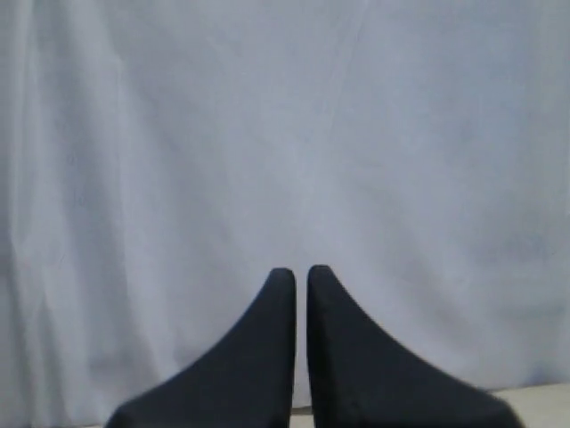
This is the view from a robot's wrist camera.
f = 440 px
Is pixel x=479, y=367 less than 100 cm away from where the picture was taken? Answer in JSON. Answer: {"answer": true}
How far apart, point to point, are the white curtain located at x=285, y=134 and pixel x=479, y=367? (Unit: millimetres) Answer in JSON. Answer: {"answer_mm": 460}
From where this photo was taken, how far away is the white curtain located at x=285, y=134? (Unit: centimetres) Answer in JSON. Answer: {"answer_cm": 66.5}
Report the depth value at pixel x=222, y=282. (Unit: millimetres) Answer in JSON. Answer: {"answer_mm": 708}
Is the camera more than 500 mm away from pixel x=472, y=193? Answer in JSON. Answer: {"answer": true}
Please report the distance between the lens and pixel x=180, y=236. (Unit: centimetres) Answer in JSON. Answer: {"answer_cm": 70.9}
